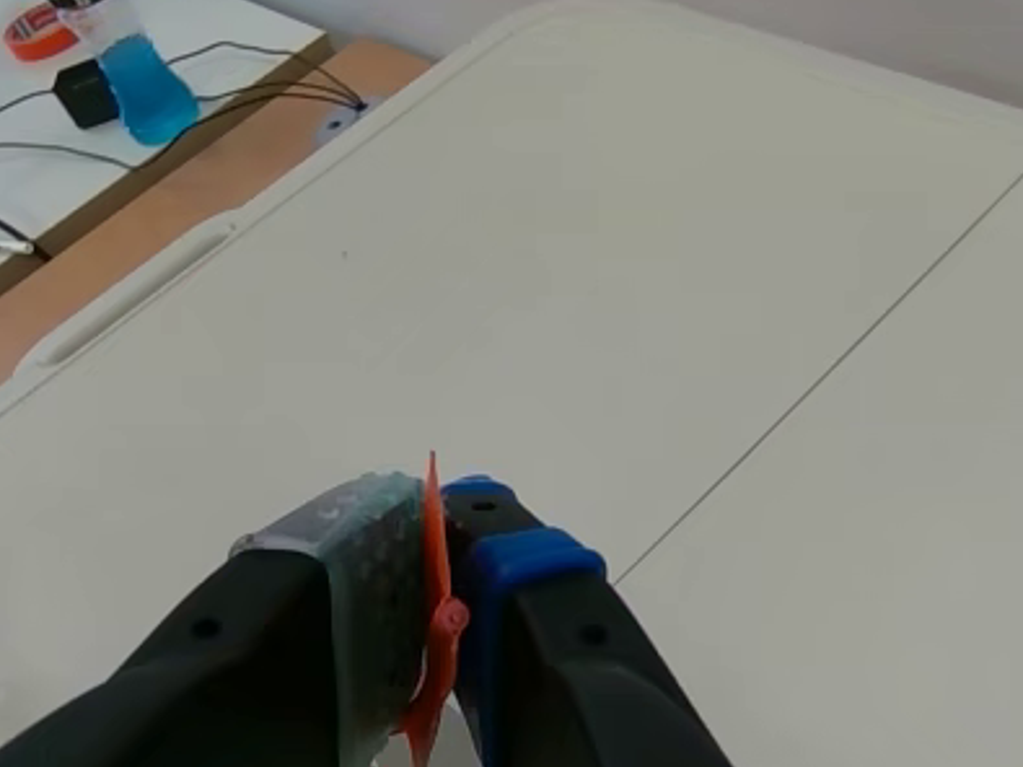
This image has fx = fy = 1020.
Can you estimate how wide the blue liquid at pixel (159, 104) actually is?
About 56 mm.
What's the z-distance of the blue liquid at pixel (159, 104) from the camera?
About 918 mm.
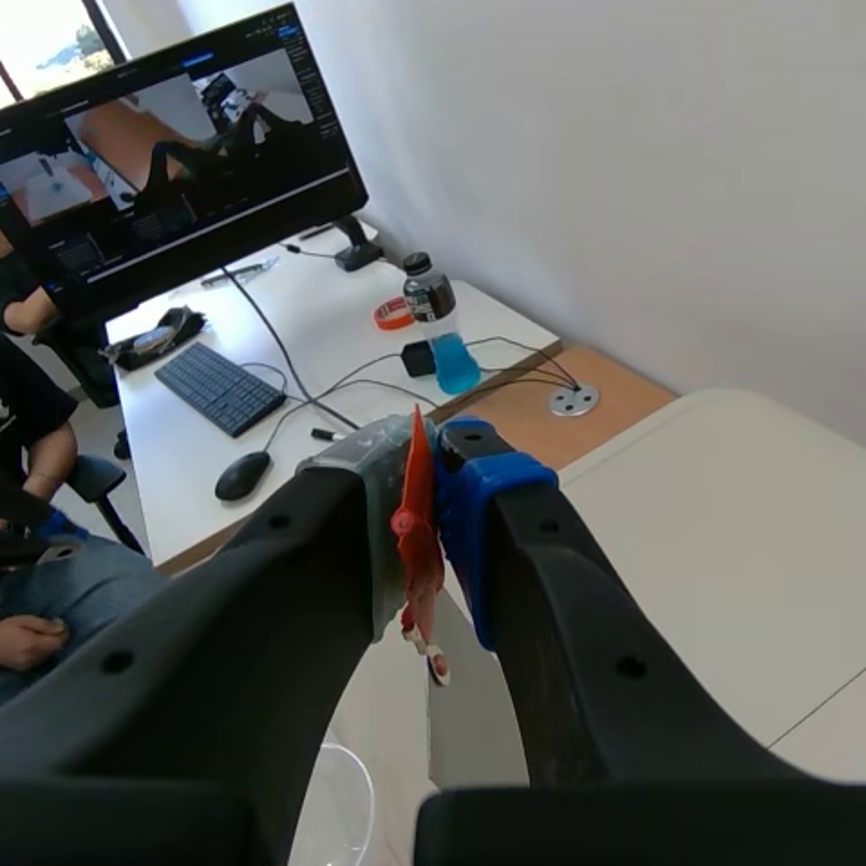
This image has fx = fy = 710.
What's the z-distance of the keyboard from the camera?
About 1336 mm.
